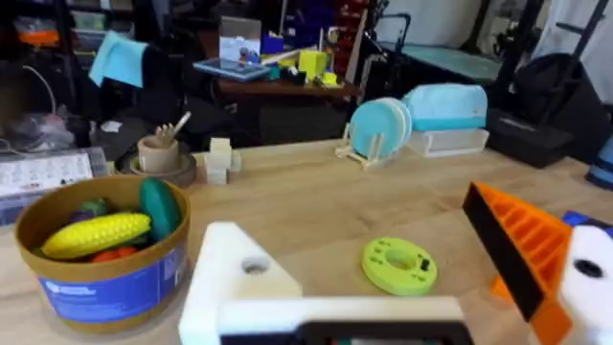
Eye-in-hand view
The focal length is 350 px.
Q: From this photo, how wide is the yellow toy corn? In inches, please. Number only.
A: 1.2
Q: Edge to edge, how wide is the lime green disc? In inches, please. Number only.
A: 3.3
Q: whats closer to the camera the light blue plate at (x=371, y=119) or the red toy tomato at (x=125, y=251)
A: red toy tomato
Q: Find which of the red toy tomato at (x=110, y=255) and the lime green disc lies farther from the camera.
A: lime green disc
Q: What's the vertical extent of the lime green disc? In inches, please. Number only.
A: 0.8
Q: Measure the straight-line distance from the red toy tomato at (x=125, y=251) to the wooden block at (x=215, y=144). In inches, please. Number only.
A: 11.0
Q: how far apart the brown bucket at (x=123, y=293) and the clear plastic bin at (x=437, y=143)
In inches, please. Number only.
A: 26.8
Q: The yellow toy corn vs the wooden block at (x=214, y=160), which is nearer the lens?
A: yellow toy corn
